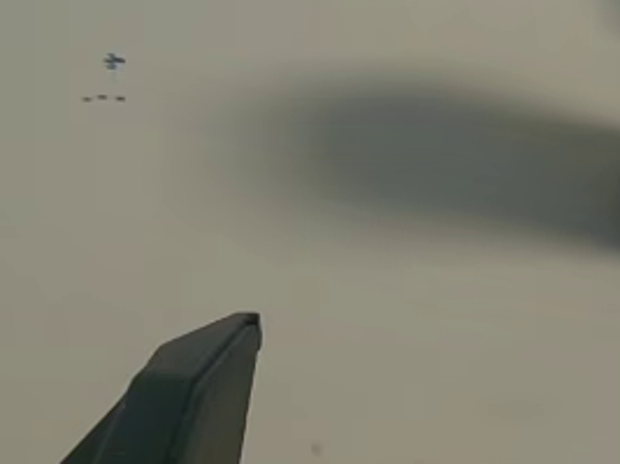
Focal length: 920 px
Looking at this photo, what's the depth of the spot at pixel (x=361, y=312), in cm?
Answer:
22.5 cm
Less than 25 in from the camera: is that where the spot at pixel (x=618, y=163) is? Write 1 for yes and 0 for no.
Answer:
1
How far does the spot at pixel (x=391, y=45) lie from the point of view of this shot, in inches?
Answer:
13.2 in
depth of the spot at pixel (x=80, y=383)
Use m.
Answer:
0.212 m
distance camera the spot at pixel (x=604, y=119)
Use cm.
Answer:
28.7 cm
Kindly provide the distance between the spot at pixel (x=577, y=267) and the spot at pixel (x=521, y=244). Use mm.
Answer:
17 mm
